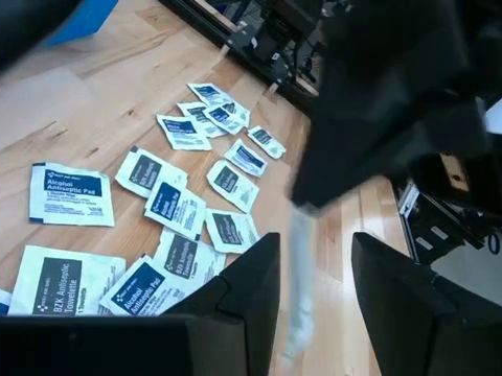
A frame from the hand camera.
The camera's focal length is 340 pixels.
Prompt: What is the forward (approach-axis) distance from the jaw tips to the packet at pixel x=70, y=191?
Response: 0.126 meters

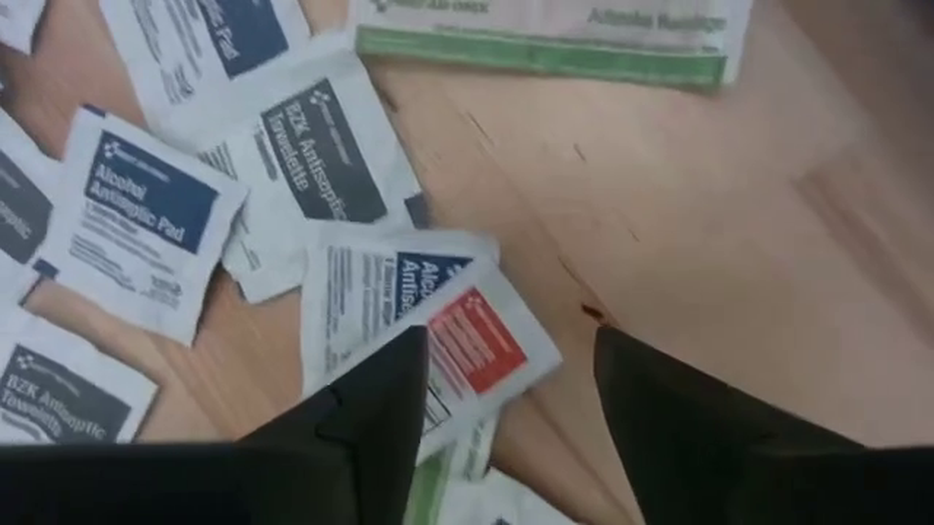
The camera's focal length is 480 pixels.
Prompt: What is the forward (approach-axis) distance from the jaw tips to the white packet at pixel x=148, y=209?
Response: 0.027 meters

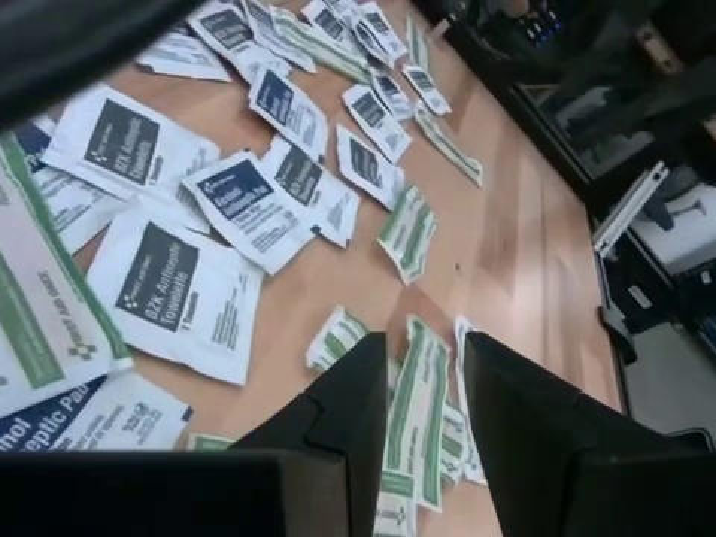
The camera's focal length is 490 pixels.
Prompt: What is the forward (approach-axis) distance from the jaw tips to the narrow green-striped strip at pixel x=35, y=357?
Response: 0.009 meters

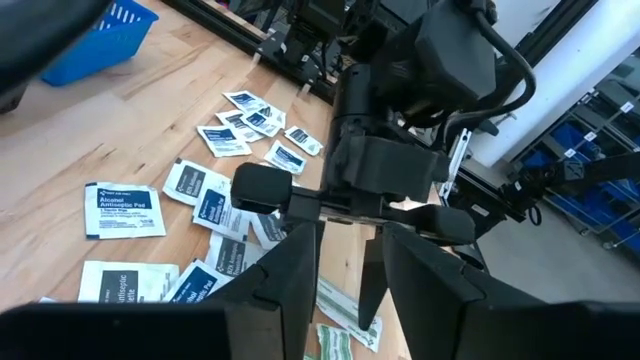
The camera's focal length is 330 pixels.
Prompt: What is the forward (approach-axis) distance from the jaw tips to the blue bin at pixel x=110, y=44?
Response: 0.250 meters

